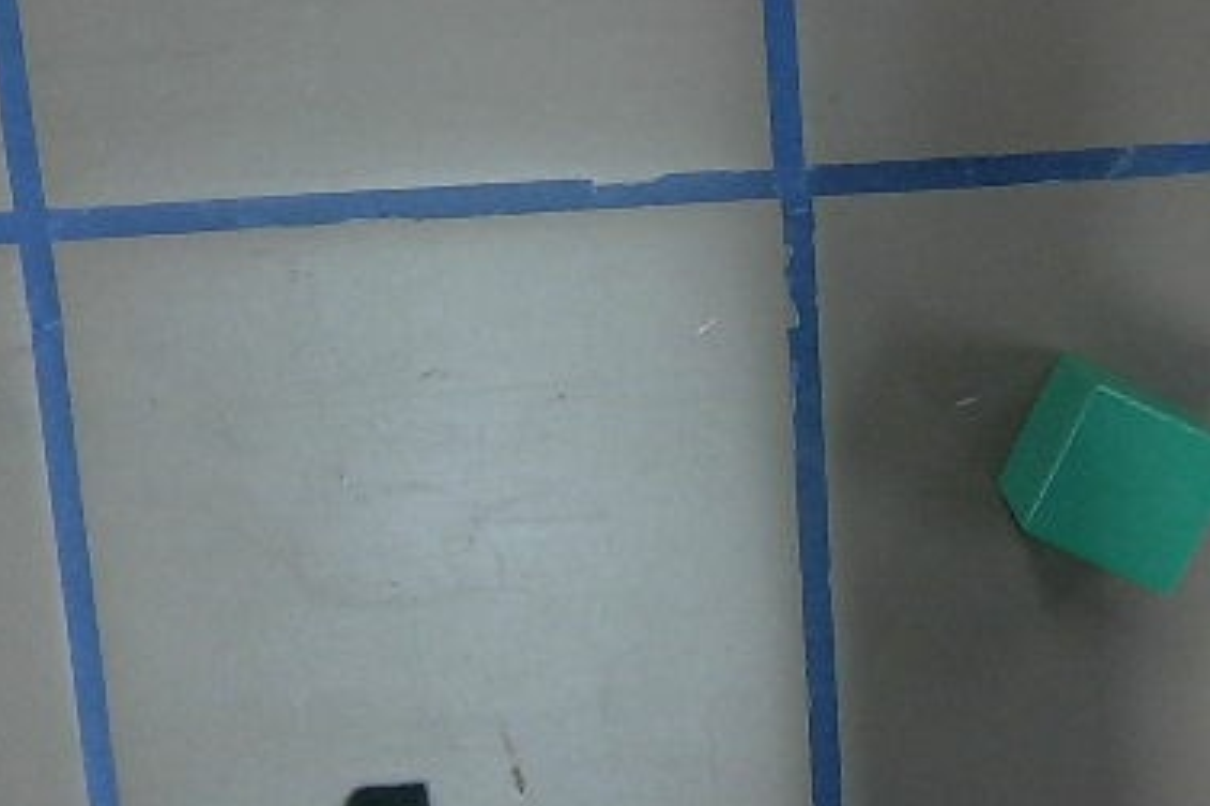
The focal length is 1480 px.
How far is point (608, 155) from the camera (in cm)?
46.7
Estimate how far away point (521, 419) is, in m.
0.479
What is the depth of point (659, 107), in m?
0.465
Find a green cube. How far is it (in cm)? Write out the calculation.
Location: (1112, 476)
Endpoints: (1022, 430), (1209, 523)
Apparent size = sqrt((1209 - 1022)**2 + (523 - 430)**2) = 209 px
Physical size ~ 6.2 cm
Depth = focal length * physical size / apparent size = 1480 * 6.2 / 209 = 43.9 cm
